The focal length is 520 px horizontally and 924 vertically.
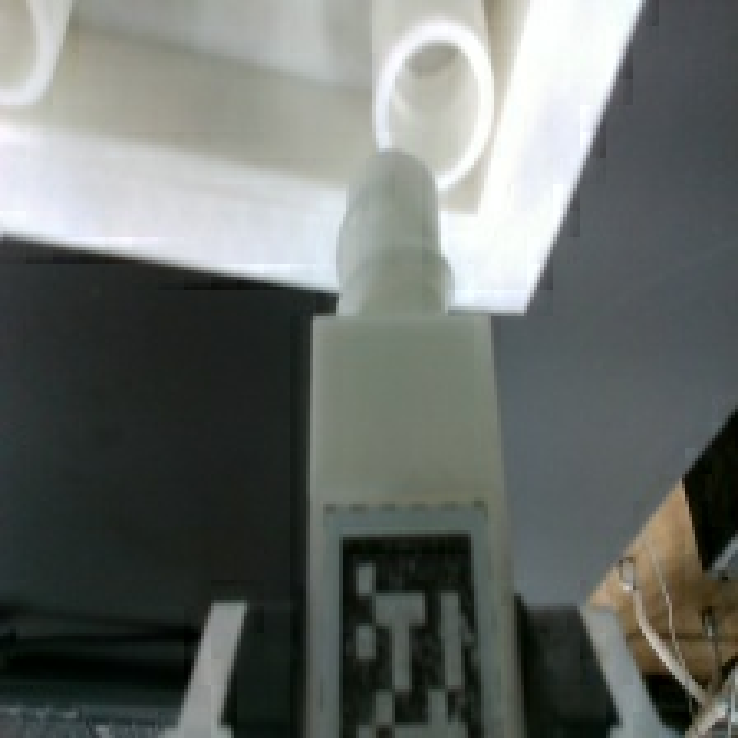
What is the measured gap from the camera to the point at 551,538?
1.093 ft

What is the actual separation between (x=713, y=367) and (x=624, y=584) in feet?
7.040

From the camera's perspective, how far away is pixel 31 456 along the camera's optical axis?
0.902ft

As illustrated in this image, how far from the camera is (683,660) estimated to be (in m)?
2.376

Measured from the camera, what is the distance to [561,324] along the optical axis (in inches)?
9.11

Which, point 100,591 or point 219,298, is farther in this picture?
point 100,591

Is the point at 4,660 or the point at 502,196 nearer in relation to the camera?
the point at 502,196

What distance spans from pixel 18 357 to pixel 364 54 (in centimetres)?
18.1

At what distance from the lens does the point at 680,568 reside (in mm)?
2100

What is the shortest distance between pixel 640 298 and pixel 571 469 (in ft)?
0.271

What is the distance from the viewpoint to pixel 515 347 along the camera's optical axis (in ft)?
0.783

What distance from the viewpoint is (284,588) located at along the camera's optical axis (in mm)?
362

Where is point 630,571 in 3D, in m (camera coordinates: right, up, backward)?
(1.027, -0.470, -2.093)

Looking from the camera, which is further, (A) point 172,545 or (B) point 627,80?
(A) point 172,545

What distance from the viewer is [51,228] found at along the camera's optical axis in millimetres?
158

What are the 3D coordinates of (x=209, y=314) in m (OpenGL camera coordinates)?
(-0.071, 0.012, -0.224)

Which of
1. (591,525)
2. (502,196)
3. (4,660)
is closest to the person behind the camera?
(502,196)

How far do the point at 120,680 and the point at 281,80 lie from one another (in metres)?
0.377

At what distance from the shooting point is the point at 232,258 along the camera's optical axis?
0.544 feet

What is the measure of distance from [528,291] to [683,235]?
0.077 metres

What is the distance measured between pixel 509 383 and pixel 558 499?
0.081 m

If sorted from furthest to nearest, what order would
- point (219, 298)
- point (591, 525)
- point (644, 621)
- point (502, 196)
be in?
point (644, 621) → point (591, 525) → point (219, 298) → point (502, 196)

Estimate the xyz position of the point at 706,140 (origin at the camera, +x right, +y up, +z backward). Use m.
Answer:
(0.118, 0.045, -0.185)
